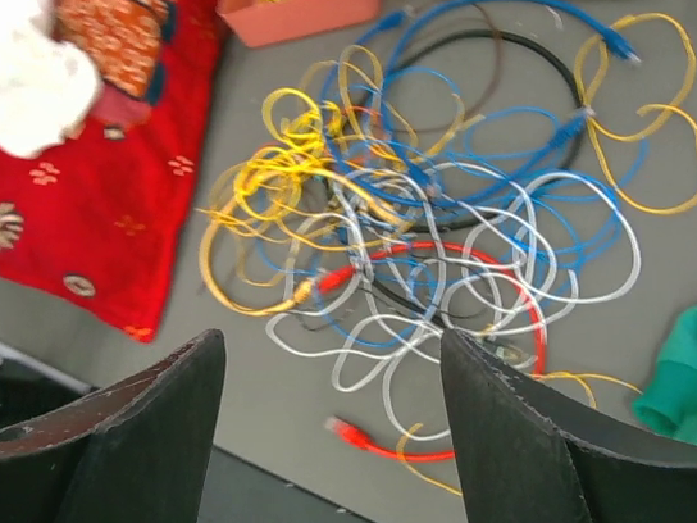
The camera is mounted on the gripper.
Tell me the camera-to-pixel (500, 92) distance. 49 centimetres
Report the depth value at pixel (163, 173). 57 centimetres
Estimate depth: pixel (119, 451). 8 centimetres
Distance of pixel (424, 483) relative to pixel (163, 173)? 43 centimetres
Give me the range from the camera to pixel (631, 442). 7 centimetres
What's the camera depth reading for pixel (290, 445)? 45 centimetres
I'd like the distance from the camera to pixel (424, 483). 40 centimetres
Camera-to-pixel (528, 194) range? 44 centimetres
